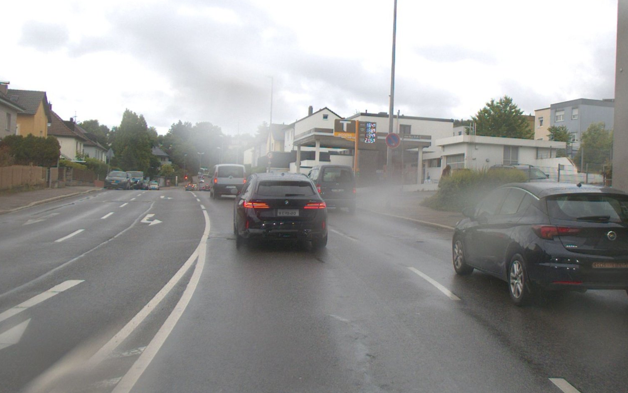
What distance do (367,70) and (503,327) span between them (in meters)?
20.8

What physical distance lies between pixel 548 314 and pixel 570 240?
2.64ft

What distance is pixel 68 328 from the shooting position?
6.60 metres

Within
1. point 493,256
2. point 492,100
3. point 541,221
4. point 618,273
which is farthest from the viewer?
point 492,100

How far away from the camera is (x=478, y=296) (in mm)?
8467

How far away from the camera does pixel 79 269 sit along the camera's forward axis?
10.4 metres

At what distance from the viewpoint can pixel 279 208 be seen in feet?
42.2

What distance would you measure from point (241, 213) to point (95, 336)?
655 cm

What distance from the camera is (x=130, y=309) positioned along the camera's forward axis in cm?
750

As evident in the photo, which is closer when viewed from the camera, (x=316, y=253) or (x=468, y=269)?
(x=468, y=269)

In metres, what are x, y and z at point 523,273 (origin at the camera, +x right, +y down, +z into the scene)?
(2.33, 0.82, 7.41)

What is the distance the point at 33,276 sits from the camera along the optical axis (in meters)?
9.65

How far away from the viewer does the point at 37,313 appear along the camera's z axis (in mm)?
7395

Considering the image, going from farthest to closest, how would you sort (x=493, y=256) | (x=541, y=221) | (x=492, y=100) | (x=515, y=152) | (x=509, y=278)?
(x=492, y=100)
(x=515, y=152)
(x=493, y=256)
(x=509, y=278)
(x=541, y=221)

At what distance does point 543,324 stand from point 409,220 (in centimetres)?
1508

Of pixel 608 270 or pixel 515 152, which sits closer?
pixel 608 270

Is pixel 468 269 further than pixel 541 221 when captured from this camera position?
Yes

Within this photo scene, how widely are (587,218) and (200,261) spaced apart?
6730mm

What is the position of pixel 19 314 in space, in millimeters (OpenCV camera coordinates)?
(-3092, 1179, 7266)

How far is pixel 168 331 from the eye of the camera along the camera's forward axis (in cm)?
654

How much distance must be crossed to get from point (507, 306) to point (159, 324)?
12.5 feet

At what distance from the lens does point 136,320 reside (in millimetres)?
6958

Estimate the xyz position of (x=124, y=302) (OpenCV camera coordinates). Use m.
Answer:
(-2.20, 1.17, 7.98)
